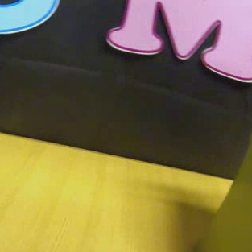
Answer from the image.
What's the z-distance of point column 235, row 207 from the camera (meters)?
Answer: 0.358
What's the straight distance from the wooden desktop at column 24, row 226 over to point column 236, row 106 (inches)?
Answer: 22.2
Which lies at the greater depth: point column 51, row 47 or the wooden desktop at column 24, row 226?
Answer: point column 51, row 47
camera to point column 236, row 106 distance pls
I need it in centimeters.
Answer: 60.7
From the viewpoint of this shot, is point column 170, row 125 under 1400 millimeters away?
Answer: yep
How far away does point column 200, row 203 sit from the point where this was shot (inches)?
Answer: 24.5
